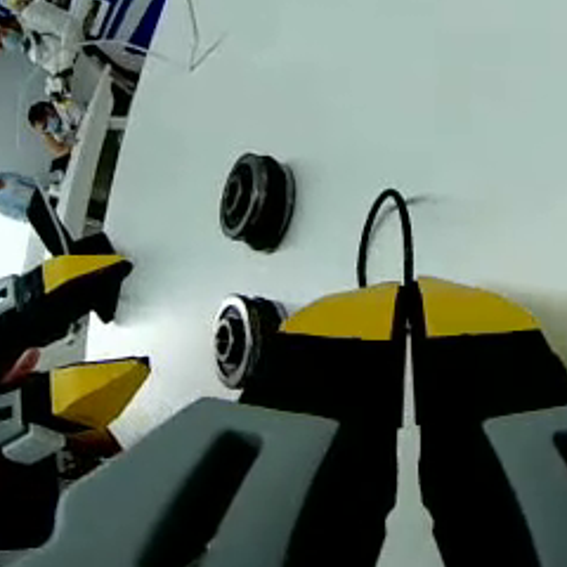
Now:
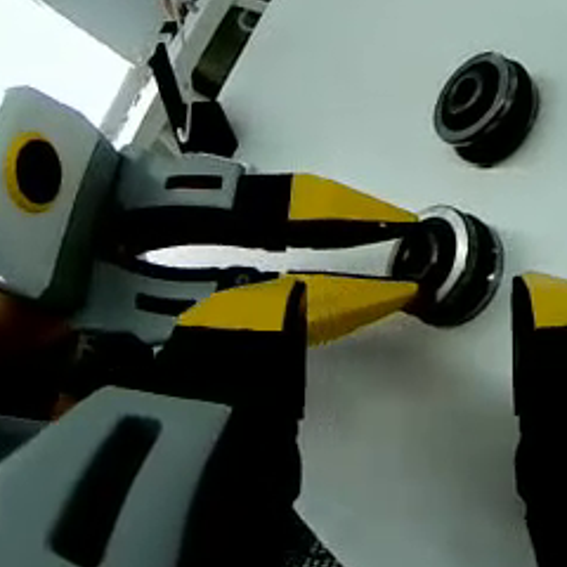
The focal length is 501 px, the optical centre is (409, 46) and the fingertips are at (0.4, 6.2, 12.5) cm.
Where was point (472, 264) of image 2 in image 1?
[259, 341]
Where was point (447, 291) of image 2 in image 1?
[244, 368]
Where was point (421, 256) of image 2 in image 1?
[224, 342]
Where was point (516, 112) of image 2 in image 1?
[272, 201]
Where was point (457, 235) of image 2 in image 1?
[243, 318]
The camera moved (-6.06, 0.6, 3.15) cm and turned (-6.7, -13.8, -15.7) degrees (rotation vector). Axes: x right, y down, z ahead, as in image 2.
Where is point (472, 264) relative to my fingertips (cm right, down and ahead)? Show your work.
In image 1: (259, 341)
Lens distortion: too large to triangulate
Depth by eye ≈ 15.0 cm
Right of the camera ≈ 2.0 cm
Down from the camera ≈ 7.0 cm
Offset = (right, down, depth) - fingertips = (2.0, 7.0, 15.0) - (0.4, 6.2, 12.5) = (1.6, 0.8, 2.5) cm
Between the fingers? no
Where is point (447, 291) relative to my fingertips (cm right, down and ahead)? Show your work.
In image 1: (244, 368)
Lens distortion: too large to triangulate
Depth by eye ≈ 14.6 cm
Right of the camera ≈ 1.2 cm
Down from the camera ≈ 7.8 cm
Offset = (right, down, depth) - fingertips = (1.2, 7.8, 14.6) - (0.4, 6.2, 12.5) = (0.8, 1.6, 2.1) cm
Between the fingers? no
